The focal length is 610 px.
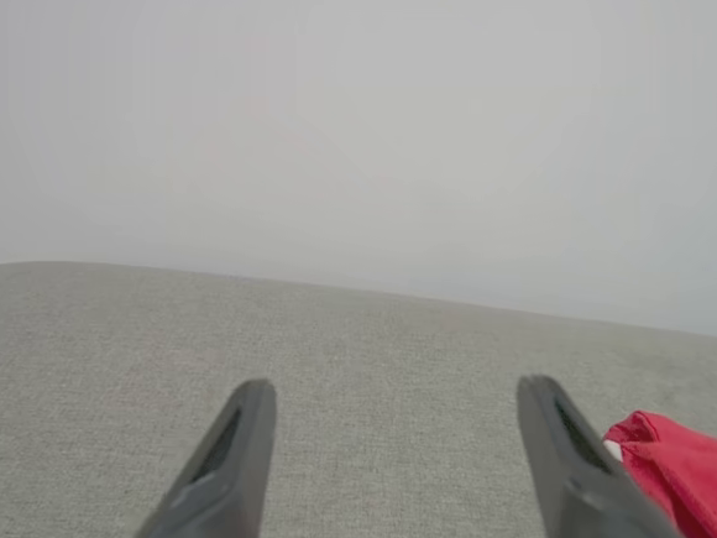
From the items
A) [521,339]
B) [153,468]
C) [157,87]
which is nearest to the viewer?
[153,468]

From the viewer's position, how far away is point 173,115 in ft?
1.95

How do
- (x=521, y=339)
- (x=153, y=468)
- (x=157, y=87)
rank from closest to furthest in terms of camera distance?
(x=153, y=468) → (x=521, y=339) → (x=157, y=87)

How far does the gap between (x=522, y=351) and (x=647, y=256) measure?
1.162 feet

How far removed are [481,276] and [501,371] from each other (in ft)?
1.00

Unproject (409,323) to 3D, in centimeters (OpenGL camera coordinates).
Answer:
(3.8, -3.9, -42.9)

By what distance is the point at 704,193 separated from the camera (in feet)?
2.10

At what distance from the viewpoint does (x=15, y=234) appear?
2.077 ft

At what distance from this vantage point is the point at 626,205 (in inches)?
25.46

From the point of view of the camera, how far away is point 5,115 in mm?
584

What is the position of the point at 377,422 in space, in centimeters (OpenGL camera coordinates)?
(1.1, -8.5, -33.1)

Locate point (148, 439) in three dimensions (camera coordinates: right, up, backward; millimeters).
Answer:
(-106, -87, -312)

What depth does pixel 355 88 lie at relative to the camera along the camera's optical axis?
0.59 meters

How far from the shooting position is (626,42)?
57.8 cm

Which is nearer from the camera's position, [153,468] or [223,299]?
[153,468]

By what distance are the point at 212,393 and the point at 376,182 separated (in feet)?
1.12

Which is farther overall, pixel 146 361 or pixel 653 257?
pixel 653 257

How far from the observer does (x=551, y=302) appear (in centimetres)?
69.5

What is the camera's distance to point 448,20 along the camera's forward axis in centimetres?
56.7

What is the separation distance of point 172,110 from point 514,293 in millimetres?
407

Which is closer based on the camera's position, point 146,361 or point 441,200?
point 146,361

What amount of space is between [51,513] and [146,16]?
437 millimetres

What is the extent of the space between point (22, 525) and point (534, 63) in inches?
21.49
